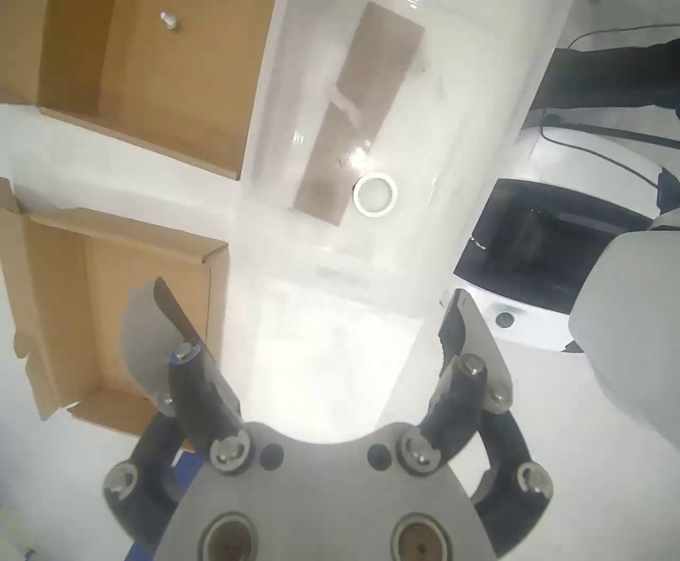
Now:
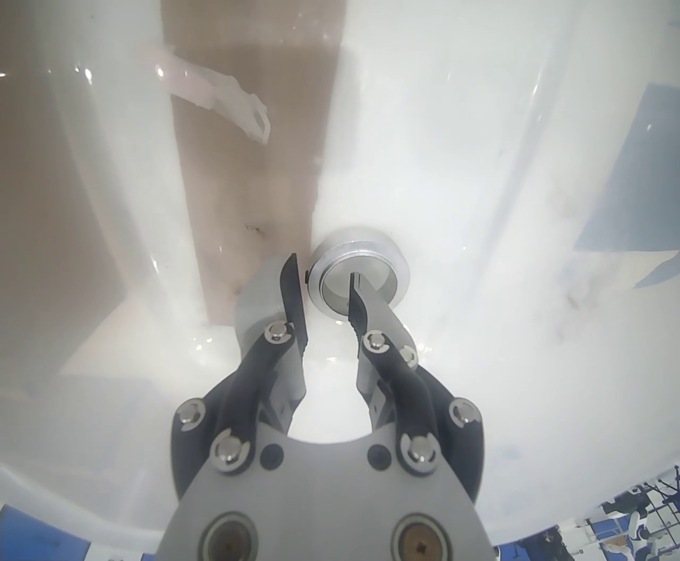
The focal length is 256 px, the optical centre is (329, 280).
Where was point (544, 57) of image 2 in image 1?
[460, 125]
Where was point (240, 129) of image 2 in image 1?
[349, 121]
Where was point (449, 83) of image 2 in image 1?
[425, 127]
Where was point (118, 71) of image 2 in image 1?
[315, 87]
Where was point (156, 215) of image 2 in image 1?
[298, 144]
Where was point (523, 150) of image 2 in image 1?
[450, 158]
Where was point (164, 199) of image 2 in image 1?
[306, 138]
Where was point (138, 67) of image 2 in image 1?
[323, 89]
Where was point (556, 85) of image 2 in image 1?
[464, 136]
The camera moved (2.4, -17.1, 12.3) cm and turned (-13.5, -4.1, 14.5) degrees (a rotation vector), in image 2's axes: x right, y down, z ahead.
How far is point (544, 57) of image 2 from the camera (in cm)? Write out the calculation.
Match in image 1: (460, 125)
Lens distortion: too large to triangulate
Depth by eye ≈ 8.5 cm
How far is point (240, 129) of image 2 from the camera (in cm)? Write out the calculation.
Match in image 1: (349, 121)
Lens distortion: small
With the camera's turn undone = (349, 121) rotated by (13.5, 4.1, -14.5) degrees = (316, 18)
Disparity in y = 18 - 129 = -111 px
Pixels from centre = 18 - 280 = -262 px
Depth = (focal length · move down - pixels from centre · move ahead) / disparity = (256 · (-17.1) - (-262) · 12.3) / (-111) = (-4377.6 - (-3222.6)) / (-111) = -1155 / (-111) = 10.4 cm
